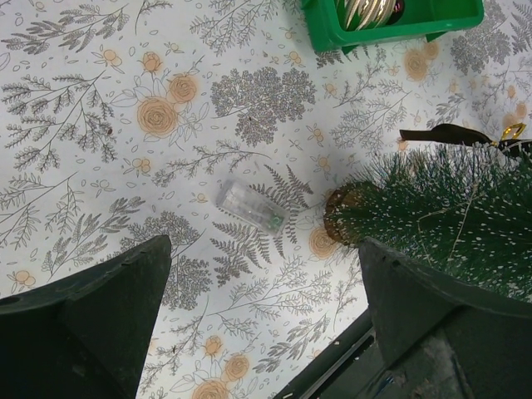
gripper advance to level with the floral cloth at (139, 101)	20 centimeters
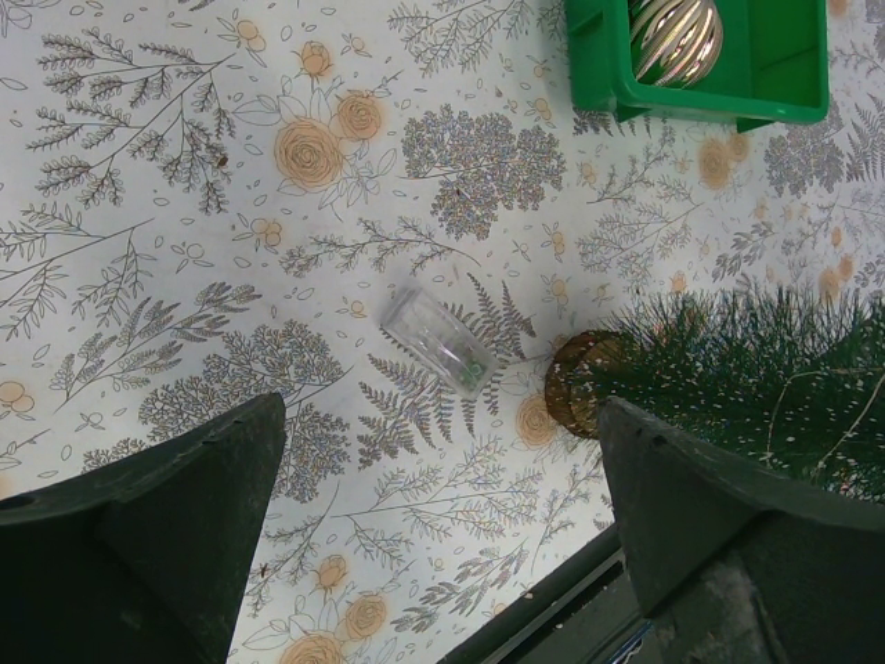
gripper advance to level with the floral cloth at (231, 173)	17 centimeters
